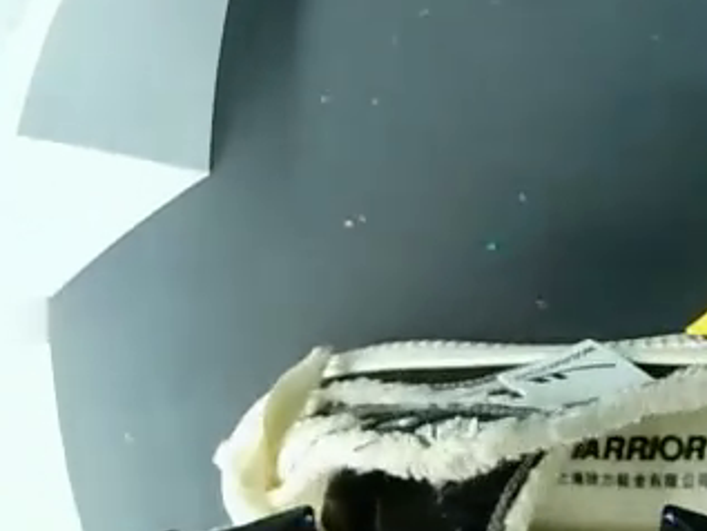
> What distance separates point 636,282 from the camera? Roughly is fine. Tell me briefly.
Somewhere near 15 cm.
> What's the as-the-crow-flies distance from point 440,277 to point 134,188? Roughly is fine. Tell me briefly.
About 22 cm.
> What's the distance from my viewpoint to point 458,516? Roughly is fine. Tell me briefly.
Somewhere near 11 cm.
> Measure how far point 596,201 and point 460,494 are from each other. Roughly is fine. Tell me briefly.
Close to 12 cm.
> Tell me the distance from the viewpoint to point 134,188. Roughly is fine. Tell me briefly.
The camera is 30 cm from point 134,188.
